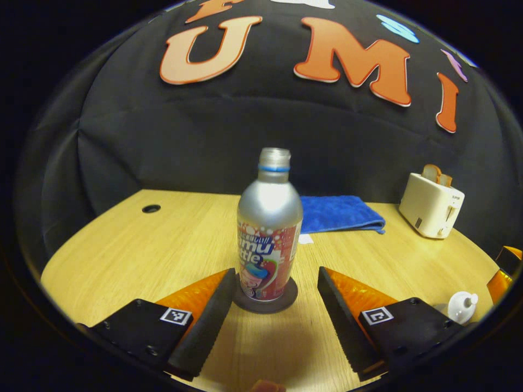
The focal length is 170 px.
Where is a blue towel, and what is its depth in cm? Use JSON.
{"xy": [334, 213], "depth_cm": 40.3}
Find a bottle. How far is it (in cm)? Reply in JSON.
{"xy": [269, 208], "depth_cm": 12.7}
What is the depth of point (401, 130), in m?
0.380
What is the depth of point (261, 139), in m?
0.397
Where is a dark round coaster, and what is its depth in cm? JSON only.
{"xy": [257, 306], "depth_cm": 15.8}
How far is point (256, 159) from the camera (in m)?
0.426
